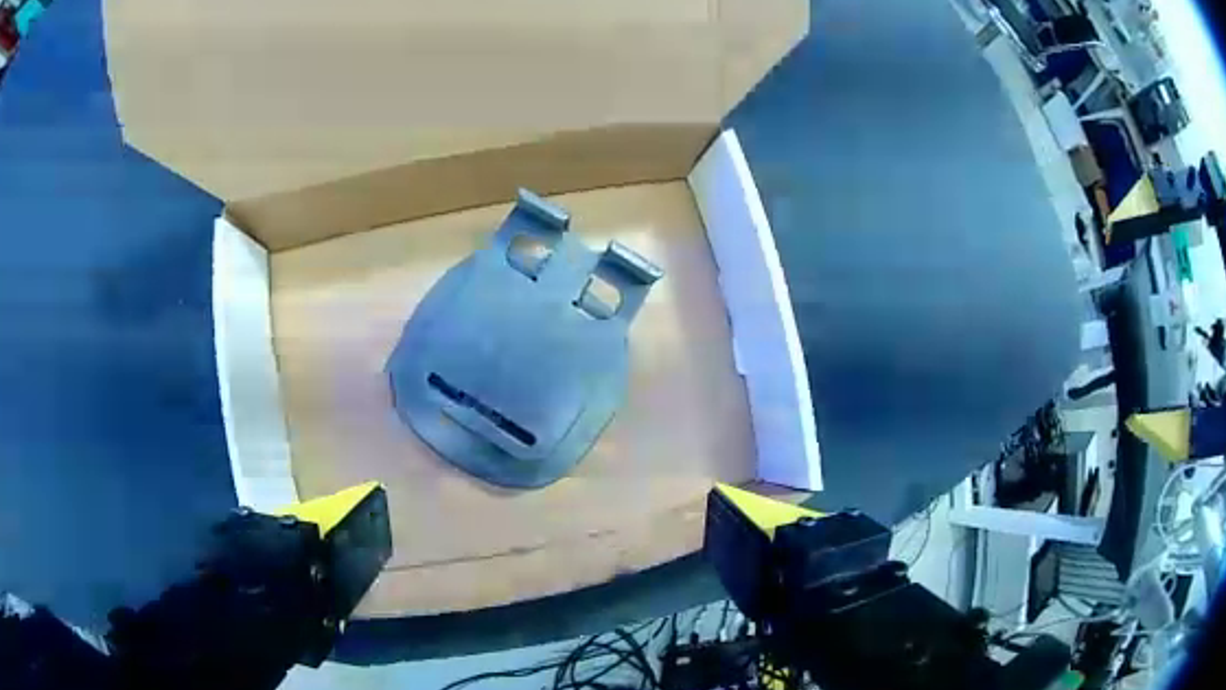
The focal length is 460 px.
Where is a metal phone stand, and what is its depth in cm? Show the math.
Location: (502, 377)
Edge pixels: (449, 463), (588, 245)
Size in pixels = √((588 - 449)² + (463 - 245)²) = 259 px
Actual size ≈ 9.4 cm
Distance from the camera = focal length · actual size / size in pixels = 460 · 9.4 / 259 = 16.7 cm
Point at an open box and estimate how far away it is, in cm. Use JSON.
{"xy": [765, 327], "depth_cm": 15.4}
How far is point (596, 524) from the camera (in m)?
0.17
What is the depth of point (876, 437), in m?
0.18
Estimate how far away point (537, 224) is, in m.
0.16
